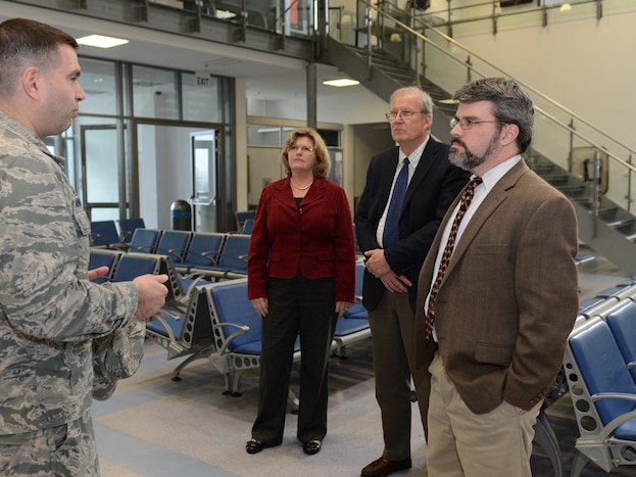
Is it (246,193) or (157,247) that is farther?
(246,193)

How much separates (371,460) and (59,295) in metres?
2.44

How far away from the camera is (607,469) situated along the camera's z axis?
100 inches

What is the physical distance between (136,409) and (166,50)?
22.8 feet

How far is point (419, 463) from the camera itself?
324cm

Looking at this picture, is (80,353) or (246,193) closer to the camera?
(80,353)

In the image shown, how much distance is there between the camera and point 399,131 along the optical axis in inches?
109

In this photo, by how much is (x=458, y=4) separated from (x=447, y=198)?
51.8 ft

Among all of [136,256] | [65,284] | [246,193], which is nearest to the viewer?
[65,284]

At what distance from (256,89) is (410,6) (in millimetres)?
4245

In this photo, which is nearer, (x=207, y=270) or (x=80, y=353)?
(x=80, y=353)

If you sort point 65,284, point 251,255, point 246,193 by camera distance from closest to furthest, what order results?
point 65,284 < point 251,255 < point 246,193

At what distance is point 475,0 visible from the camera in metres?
16.6

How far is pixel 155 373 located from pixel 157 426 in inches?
46.0

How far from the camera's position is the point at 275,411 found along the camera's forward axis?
3423 mm

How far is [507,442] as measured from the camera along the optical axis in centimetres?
180

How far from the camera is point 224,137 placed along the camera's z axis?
42.4 ft

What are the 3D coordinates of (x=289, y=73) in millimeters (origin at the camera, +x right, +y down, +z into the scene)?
(-560, -3223, 11888)

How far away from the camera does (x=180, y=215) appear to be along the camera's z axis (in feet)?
41.2

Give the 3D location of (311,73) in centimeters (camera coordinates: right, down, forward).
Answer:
(-12, -303, 1119)

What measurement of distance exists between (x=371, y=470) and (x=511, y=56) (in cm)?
1167

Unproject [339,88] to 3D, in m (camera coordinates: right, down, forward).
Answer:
(0.49, -3.48, 14.17)

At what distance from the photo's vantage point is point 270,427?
11.3 feet
